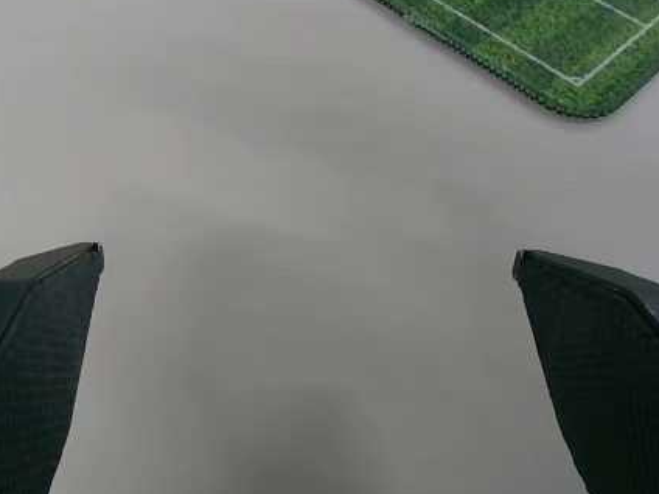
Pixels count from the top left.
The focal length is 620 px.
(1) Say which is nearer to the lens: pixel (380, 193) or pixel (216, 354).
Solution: pixel (216, 354)
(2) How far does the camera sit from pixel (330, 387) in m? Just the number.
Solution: 0.115
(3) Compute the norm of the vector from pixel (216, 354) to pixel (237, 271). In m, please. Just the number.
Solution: 0.020
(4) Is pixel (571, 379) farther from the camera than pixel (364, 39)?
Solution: nope
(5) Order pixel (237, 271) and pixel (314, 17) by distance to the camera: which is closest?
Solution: pixel (237, 271)
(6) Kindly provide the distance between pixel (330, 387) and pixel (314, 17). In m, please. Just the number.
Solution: 0.121
